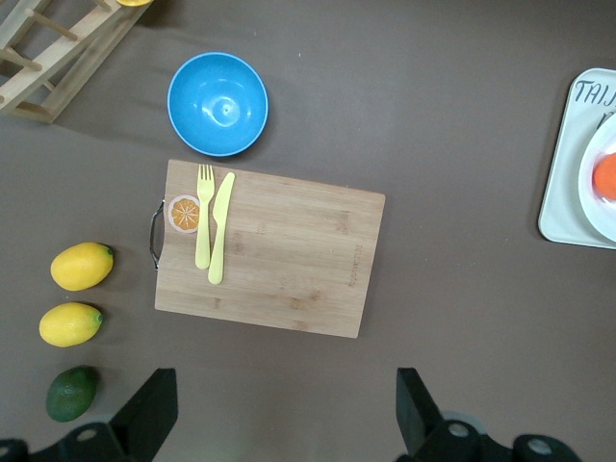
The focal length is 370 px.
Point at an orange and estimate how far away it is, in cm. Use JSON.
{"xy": [183, 214], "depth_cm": 56.3}
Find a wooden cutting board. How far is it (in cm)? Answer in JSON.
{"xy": [300, 243], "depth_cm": 57.8}
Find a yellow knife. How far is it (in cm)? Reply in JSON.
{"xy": [221, 206], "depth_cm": 56.1}
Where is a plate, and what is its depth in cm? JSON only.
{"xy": [600, 211], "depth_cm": 59.5}
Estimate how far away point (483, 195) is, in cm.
59.0
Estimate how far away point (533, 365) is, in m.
0.643
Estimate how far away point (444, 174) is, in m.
0.582
